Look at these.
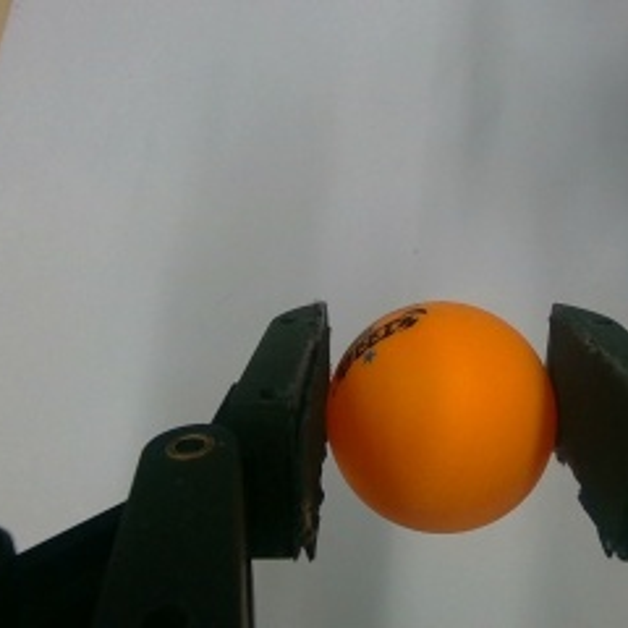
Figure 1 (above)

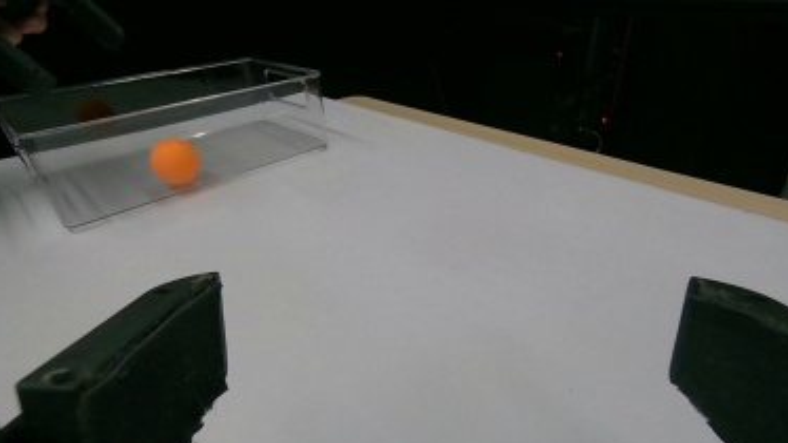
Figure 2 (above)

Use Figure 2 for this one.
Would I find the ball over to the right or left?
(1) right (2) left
(2) left
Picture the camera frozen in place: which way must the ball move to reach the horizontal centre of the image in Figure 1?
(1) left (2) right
(1) left
